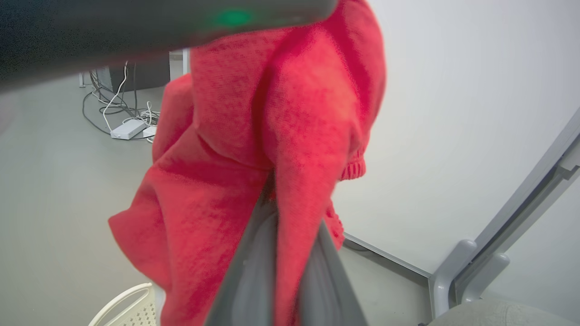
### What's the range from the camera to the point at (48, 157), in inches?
Its depth is about 34 in.

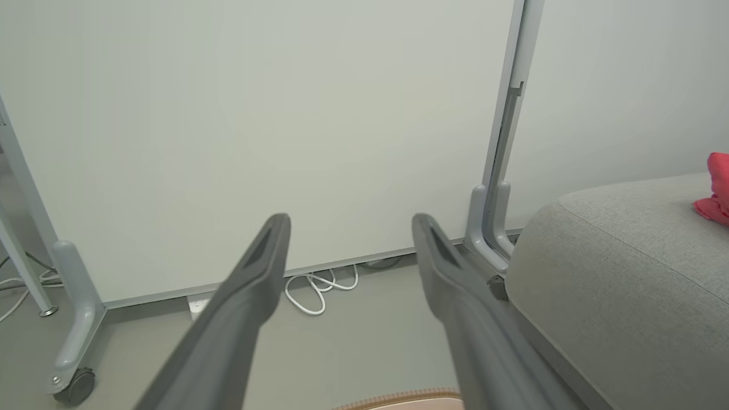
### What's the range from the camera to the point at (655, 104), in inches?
Its depth is about 36 in.

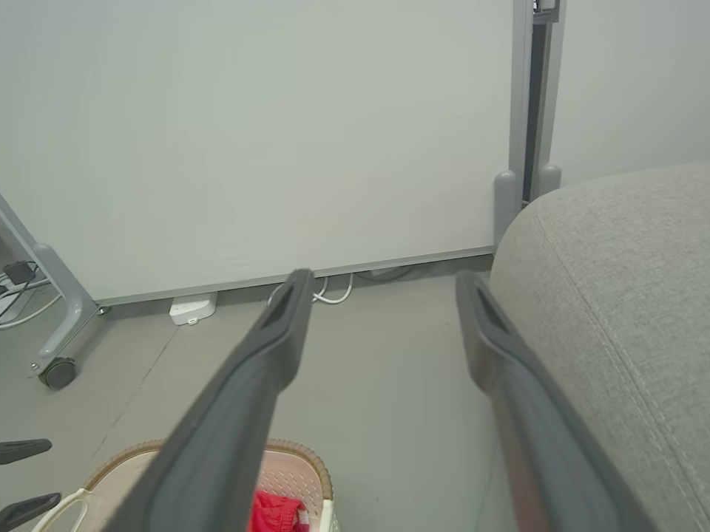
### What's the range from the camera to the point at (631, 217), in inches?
Its depth is about 11 in.

